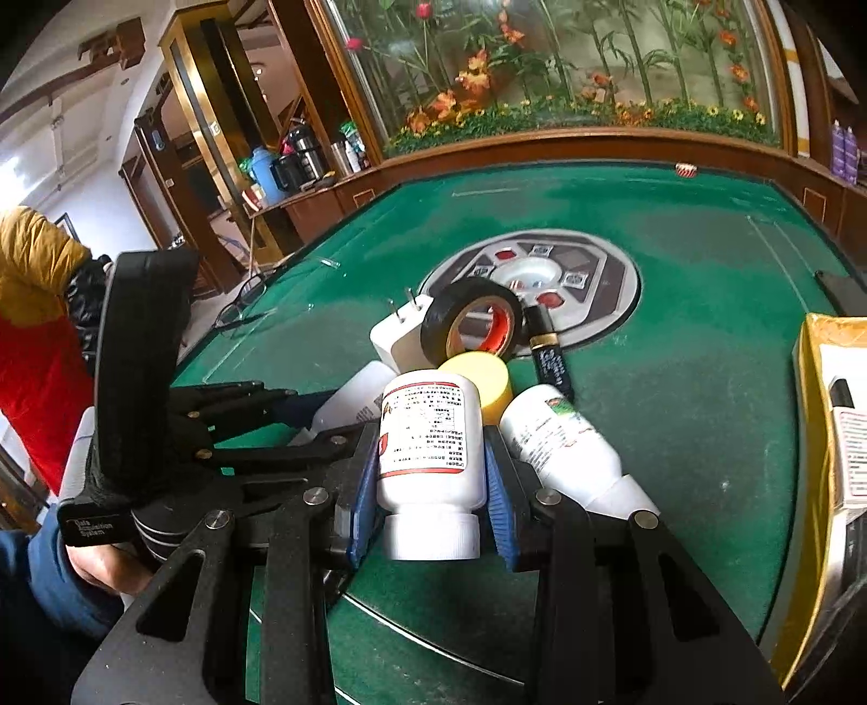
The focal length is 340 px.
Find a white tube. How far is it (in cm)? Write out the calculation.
Pixel: (432, 454)
Opposite edges: (380, 465), (483, 465)
Span in pixels = 483 − 380 = 103 px
Actual span ≈ 3.2 cm
Distance from the camera = focal length × actual span ÷ span in pixels = 340 × 3.2 ÷ 103 = 10.6 cm
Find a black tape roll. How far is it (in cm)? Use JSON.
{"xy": [474, 292], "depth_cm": 17.2}
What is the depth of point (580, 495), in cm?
10.6
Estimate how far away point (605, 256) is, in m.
0.26
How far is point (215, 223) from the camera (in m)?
3.12
